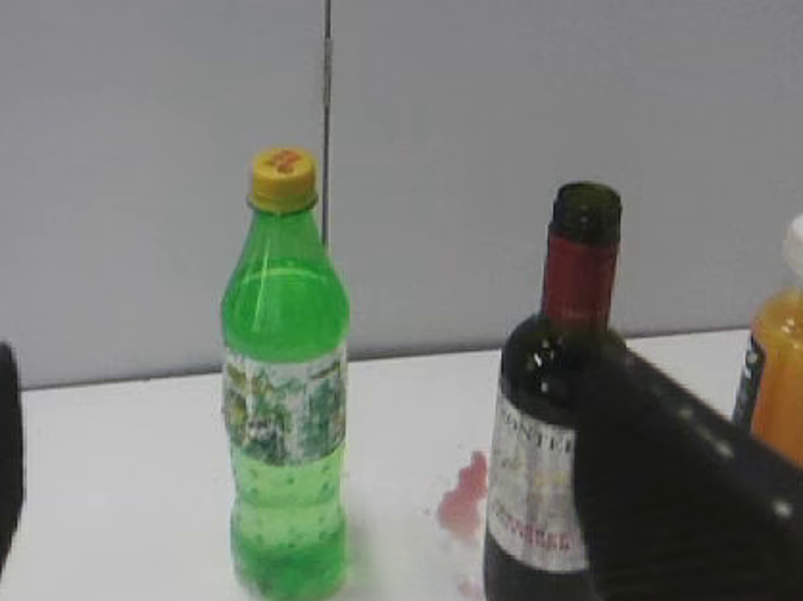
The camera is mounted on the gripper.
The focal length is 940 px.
**Suppose someone nudged the red spill at [463, 500] closer to the gripper. In the camera's view, would it shift right or left?**
left

**Suppose the red spill at [463, 500] were carried across to the other side of the gripper. Would the gripper then be to the left of it, as the camera sees it?**
no

